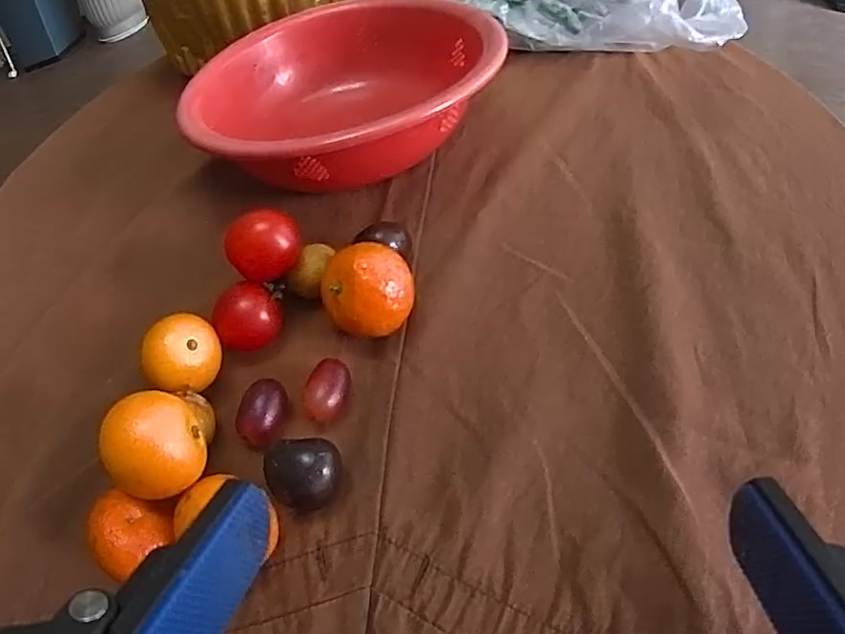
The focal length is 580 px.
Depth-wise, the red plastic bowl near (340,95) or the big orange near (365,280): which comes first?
big orange
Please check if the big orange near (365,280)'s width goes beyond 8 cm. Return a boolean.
False
